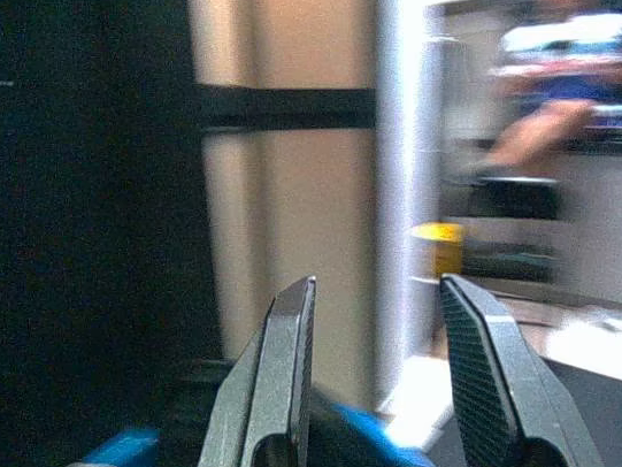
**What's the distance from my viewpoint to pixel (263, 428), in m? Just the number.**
0.07

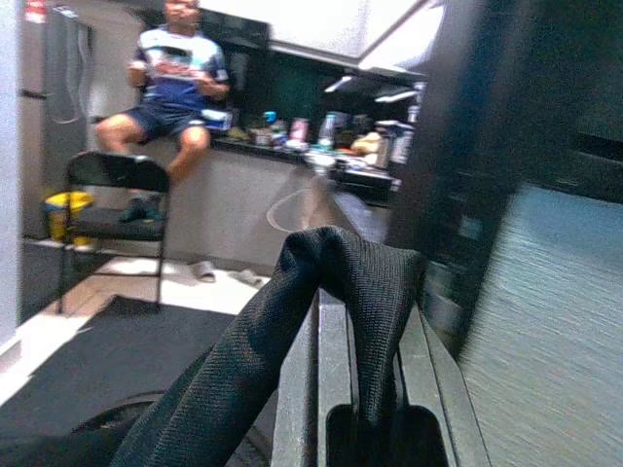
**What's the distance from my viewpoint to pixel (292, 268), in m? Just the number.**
0.10

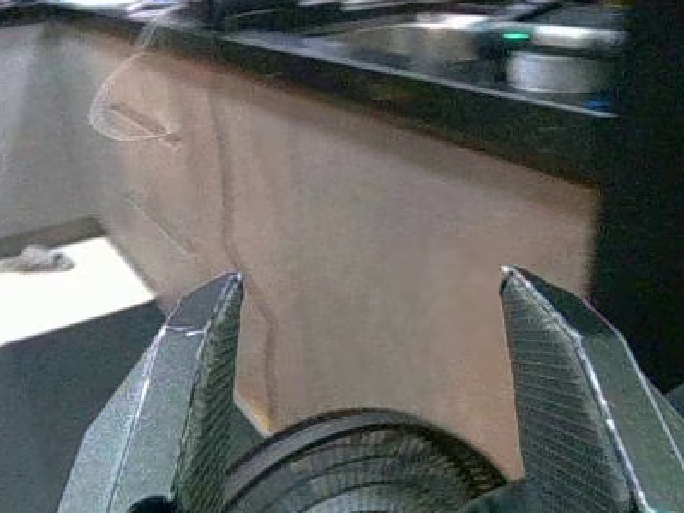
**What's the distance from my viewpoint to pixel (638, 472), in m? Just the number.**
0.07

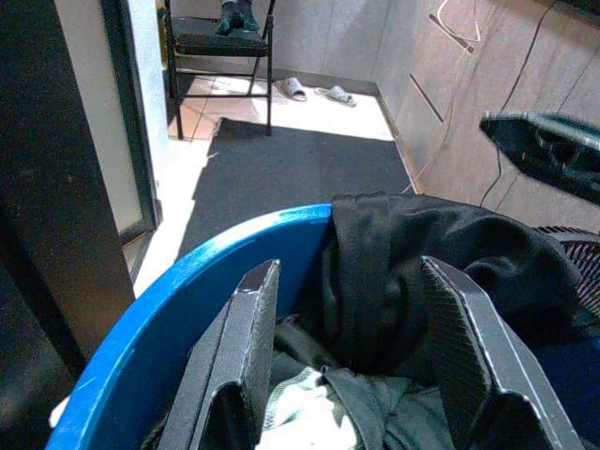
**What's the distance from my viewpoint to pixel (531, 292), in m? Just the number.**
0.21

